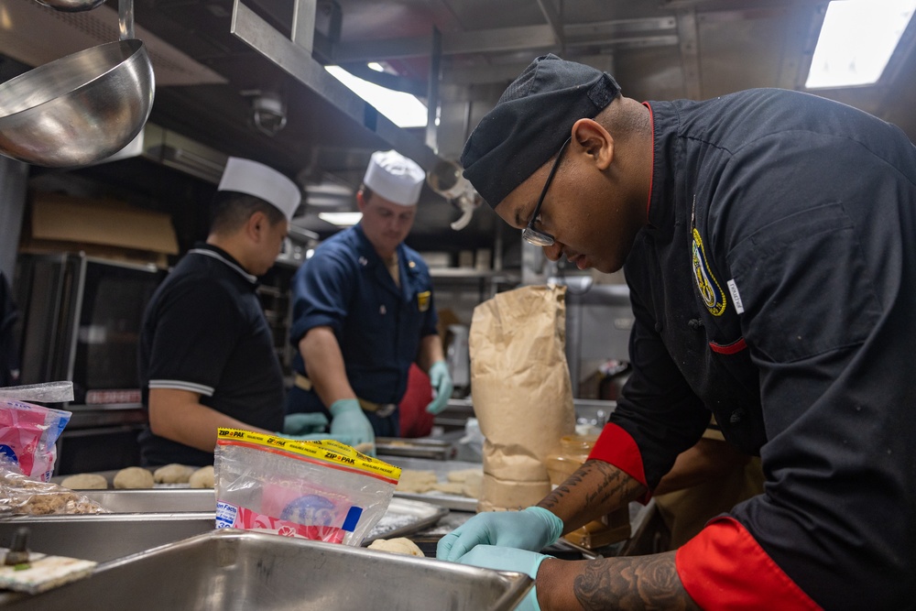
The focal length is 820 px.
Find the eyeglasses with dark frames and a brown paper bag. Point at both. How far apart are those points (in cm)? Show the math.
Eyeglasses with dark frames: at (530, 229), depth ~ 118.4 cm
Brown paper bag: at (519, 392), depth ~ 142.0 cm
Gap across the image ~ 26.2 cm
Depth gap = 142.0 - 118.4 = 23.6 cm
Total distance = sqrt(gap across the image**2 + depth gap**2) = sqrt(26.2**2 + 23.6**2) = 35.3 cm
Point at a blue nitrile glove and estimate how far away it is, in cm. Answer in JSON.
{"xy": [502, 532], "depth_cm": 114.1}
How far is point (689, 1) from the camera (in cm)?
172.3
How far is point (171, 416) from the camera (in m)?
1.724
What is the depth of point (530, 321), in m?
1.496
